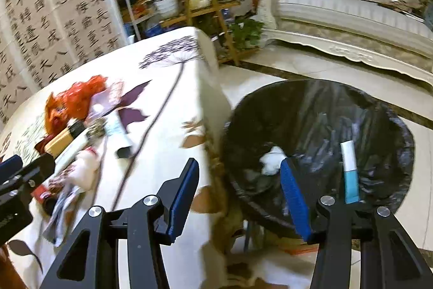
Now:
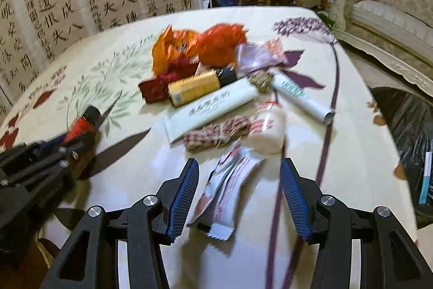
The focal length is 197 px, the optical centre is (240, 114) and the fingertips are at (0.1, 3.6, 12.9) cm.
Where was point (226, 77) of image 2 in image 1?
[75, 130]
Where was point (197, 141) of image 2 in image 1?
[52, 185]
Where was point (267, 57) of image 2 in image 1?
[108, 102]
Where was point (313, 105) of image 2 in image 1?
[114, 144]
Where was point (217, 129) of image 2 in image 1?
[61, 175]
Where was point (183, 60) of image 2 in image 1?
[59, 120]
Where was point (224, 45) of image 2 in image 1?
[79, 100]
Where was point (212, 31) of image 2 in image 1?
[70, 91]
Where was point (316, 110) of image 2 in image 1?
[114, 147]
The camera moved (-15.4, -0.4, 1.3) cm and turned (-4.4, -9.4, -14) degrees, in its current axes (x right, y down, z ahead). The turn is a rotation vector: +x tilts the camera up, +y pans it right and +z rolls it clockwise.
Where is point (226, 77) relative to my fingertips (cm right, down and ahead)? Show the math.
Match in image 1: (75, 130)
Lens distortion: too large to triangulate
Estimated depth ≈ 19.4 cm
Right of the camera = (x − centre x) × depth ÷ focal length = (226 − 240) × 19.4 ÷ 197 = -1.4 cm
Down from the camera = (y − centre y) × depth ÷ focal length = (77 − 114) × 19.4 ÷ 197 = -3.6 cm
Offset = (right, down, depth) − fingertips = (-1.4, -3.6, 19.4) − (0.1, 3.6, 12.9) = (-1.5, -7.2, 6.5) cm
Would the fingertips close on that exact spot? no
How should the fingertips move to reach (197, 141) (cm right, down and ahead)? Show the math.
Match in image 1: (52, 185)
Lens distortion: too large to triangulate
Estimated depth ≈ 14.9 cm
Right of the camera = (x − centre x) × depth ÷ focal length = (197 − 240) × 14.9 ÷ 197 = -3.3 cm
Down from the camera = (y − centre y) × depth ÷ focal length = (141 − 114) × 14.9 ÷ 197 = 2.0 cm
Offset = (right, down, depth) − fingertips = (-3.3, 2.0, 14.9) − (0.1, 3.6, 12.9) = (-3.4, -1.6, 2.0) cm
Would the fingertips close on that exact spot? no
